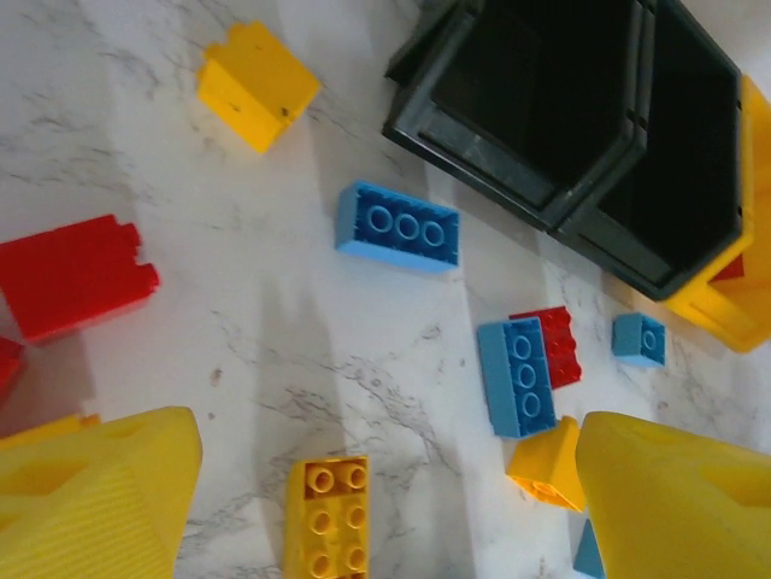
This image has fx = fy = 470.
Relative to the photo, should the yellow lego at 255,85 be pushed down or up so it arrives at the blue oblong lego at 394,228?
Down.
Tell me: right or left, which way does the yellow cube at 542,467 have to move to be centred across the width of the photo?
Left.
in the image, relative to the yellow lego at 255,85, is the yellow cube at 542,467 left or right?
Right.
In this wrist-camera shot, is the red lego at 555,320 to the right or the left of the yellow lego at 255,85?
Right.
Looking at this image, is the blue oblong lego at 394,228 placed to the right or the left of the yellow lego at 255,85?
Right.
